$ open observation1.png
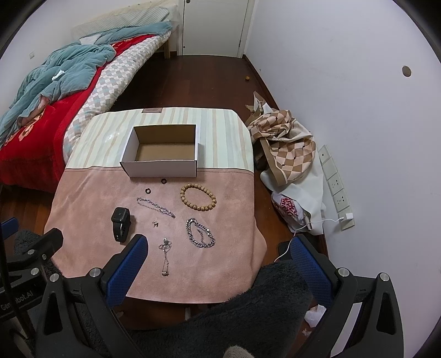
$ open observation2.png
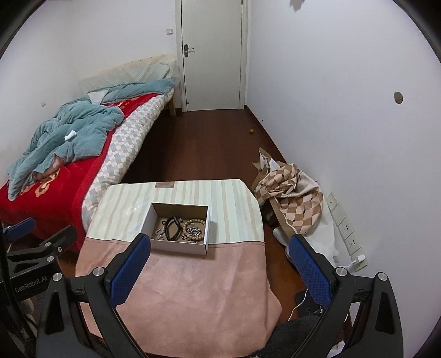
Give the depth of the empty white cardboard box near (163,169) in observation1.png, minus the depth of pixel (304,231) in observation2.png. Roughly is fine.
-14 inches

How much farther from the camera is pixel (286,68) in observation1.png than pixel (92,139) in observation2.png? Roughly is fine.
11 inches

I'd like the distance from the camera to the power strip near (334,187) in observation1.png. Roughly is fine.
approximately 27 inches

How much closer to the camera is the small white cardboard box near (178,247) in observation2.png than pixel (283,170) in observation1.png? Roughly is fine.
14 inches

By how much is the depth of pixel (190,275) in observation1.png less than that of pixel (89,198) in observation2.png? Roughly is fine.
8 inches

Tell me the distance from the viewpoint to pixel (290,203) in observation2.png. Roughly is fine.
approximately 35 inches

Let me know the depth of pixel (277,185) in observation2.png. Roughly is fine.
approximately 34 inches

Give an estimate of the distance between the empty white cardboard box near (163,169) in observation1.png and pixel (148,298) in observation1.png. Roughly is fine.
approximately 11 inches

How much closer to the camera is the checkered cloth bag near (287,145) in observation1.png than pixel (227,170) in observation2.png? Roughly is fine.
21 inches

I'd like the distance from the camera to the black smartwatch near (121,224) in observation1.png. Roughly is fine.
approximately 12 inches

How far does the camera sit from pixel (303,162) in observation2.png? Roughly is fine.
approximately 41 inches

